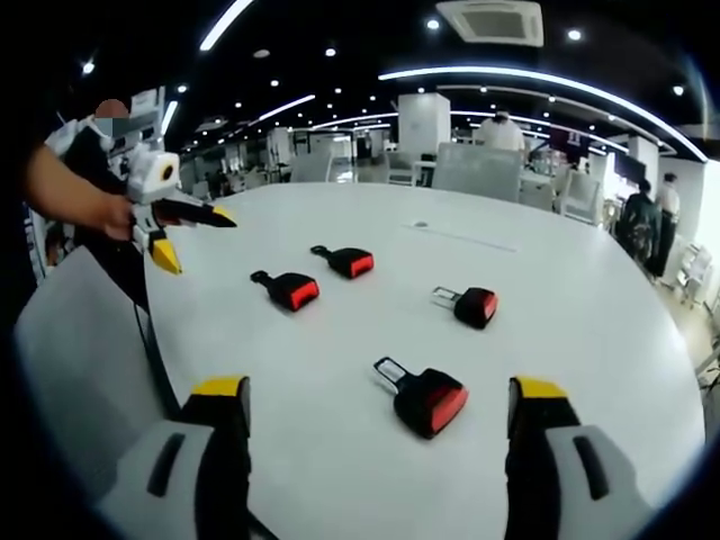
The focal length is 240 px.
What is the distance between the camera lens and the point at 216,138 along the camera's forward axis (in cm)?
486.5

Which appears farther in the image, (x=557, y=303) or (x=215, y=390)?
(x=557, y=303)

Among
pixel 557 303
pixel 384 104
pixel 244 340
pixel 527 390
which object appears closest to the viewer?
pixel 527 390

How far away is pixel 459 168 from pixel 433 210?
0.503 meters

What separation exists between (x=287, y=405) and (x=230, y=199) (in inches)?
56.89

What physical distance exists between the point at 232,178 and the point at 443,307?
6.646 metres

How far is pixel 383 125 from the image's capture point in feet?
18.361

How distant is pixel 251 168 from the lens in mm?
5700

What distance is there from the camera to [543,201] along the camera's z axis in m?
2.101

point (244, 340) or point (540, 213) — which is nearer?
point (244, 340)

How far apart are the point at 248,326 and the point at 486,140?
8.929 feet

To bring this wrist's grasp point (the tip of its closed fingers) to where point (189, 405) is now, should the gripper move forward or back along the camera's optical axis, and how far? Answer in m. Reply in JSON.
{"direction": "back", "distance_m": 0.059}

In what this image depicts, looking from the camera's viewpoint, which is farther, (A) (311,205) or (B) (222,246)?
(A) (311,205)

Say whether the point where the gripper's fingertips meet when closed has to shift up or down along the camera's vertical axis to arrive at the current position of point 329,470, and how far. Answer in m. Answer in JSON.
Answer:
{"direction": "down", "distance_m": 0.085}

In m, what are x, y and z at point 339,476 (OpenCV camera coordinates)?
(-0.022, 0.149, 0.126)

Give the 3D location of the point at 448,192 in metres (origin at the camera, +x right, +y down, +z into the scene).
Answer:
(0.377, -0.386, 1.035)

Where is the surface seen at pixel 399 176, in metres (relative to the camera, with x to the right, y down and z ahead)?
(0.449, -1.421, 3.207)

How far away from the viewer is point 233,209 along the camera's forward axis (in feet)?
3.102

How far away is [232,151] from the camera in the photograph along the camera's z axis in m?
5.317

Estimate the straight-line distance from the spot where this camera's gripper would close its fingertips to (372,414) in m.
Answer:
0.077

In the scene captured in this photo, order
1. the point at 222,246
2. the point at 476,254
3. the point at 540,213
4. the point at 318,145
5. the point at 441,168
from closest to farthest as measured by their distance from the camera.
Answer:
1. the point at 476,254
2. the point at 222,246
3. the point at 540,213
4. the point at 441,168
5. the point at 318,145

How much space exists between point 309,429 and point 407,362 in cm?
11.6

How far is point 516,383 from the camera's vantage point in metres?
0.087

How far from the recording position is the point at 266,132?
5661mm

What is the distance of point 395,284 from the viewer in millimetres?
357

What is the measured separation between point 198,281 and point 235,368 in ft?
0.875

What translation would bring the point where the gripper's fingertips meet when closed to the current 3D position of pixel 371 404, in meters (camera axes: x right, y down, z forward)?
(-0.001, 0.052, 0.060)
